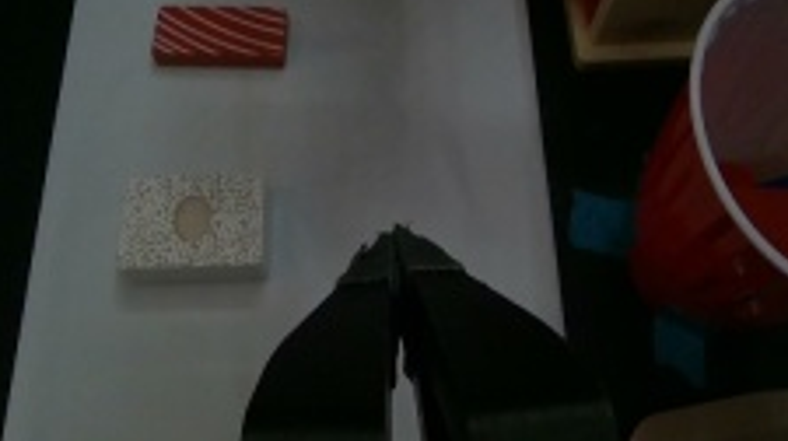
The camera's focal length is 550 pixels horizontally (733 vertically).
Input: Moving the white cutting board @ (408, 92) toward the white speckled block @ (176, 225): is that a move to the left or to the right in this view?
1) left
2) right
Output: 1)
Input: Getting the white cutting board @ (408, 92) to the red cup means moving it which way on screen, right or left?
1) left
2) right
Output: 2)
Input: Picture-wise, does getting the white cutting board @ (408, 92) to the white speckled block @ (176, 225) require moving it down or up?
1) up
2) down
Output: 2)
